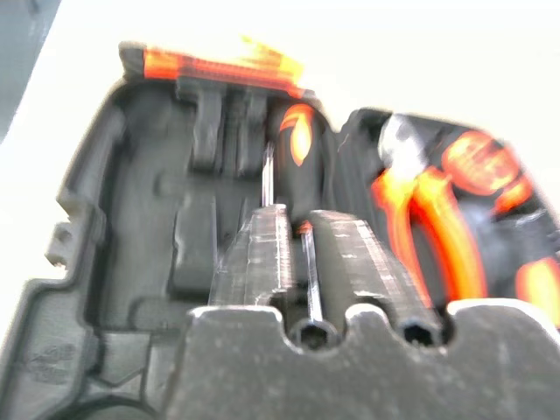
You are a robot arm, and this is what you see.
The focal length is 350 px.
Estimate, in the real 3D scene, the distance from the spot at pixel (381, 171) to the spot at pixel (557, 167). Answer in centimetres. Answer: 16.2 cm
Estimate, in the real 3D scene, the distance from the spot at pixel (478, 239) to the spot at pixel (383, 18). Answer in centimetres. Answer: 26.3 cm
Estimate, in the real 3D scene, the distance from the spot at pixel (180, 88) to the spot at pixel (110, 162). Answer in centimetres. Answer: 5.6 cm
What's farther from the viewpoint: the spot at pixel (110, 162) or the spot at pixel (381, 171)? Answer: The spot at pixel (381, 171)
